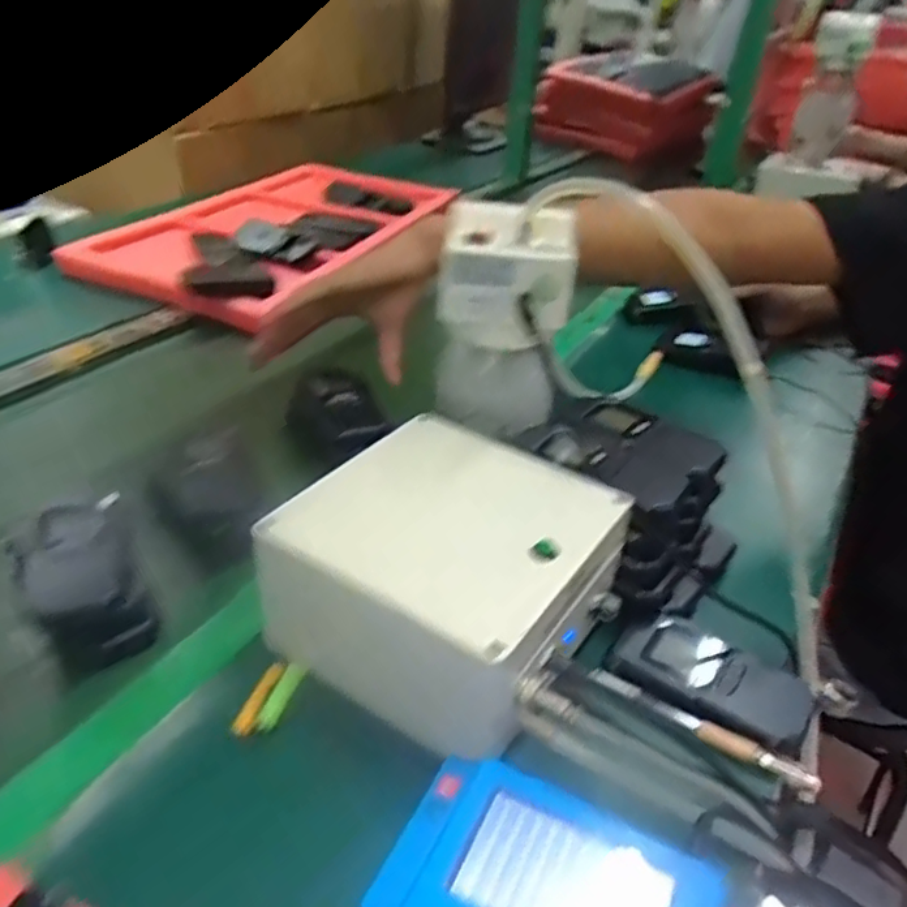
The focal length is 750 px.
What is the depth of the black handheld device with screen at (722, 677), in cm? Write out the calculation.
Edges: (621, 634), (807, 727)
Physical span ≈ 12.9 cm
Apparent span = √((807 - 621)² + (727 - 634)²) = 208 px
Distance from the camera = focal length · physical span / apparent span = 750 · 12.9 / 208 = 46.5 cm
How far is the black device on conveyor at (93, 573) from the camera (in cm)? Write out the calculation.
Edges: (54, 504), (109, 666)
Physical span ≈ 10.8 cm
Apparent span = √((109 - 54)² + (666 - 504)²) = 171 px
Distance from the camera = focal length · physical span / apparent span = 750 · 10.8 / 171 = 47.4 cm
